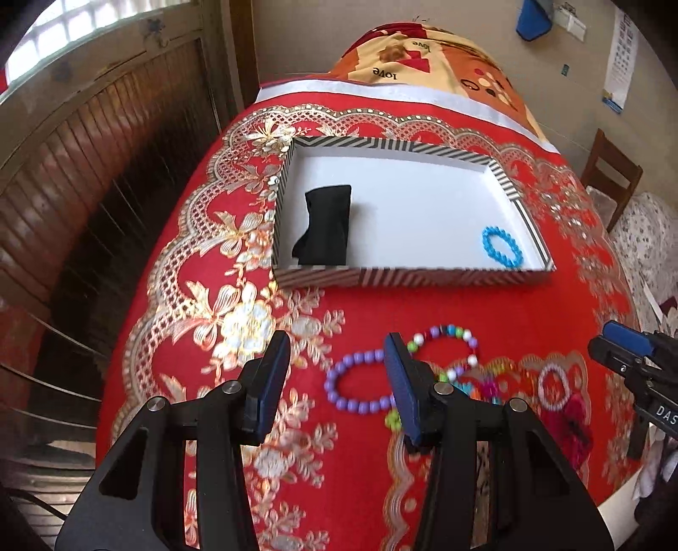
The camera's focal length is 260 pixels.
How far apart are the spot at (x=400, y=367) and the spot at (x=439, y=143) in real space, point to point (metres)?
0.426 m
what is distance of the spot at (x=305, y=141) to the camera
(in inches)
13.3 in
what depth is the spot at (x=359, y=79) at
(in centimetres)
41.2 cm
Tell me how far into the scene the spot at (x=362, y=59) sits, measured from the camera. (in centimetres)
45.1 cm
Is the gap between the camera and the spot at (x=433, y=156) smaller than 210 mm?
no
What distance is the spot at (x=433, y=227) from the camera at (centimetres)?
29.8 cm
